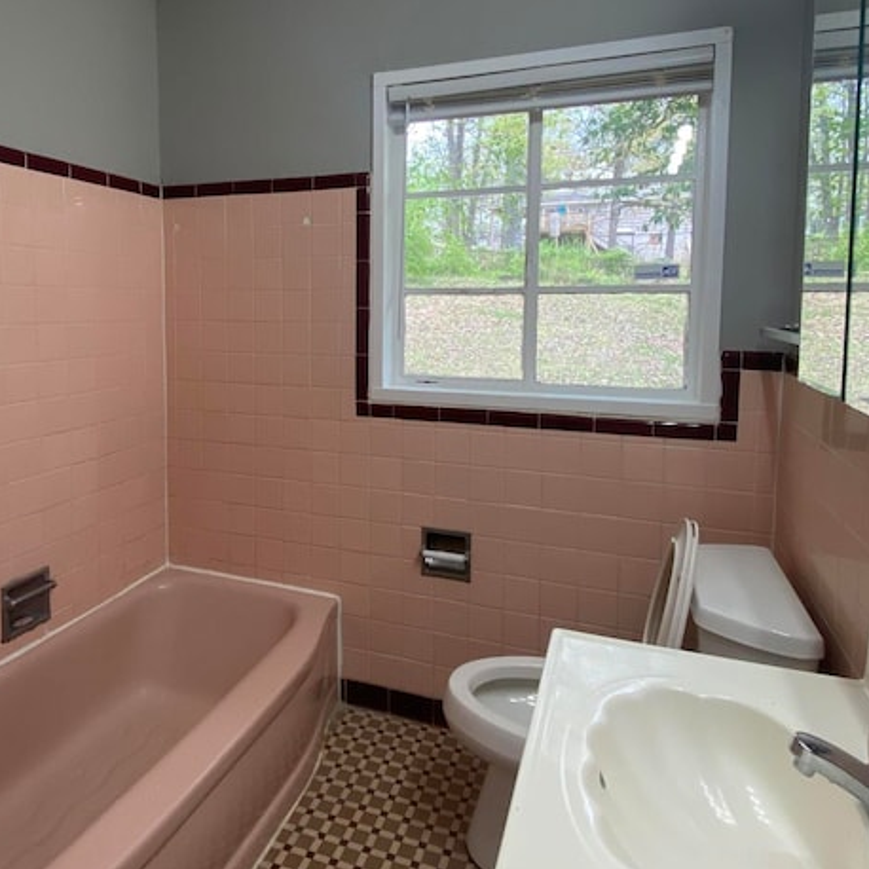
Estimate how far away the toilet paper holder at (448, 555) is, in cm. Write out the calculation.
Endpoints: (444, 529), (445, 579)
Real span ≈ 16.5 cm
Span in pixels = √((445 − 444)² + (579 − 529)²) = 50 px
Focal length ≈ 620 px
Depth = focal length × real span / span in pixels = 620 × 16.5 / 50 = 204.6 cm
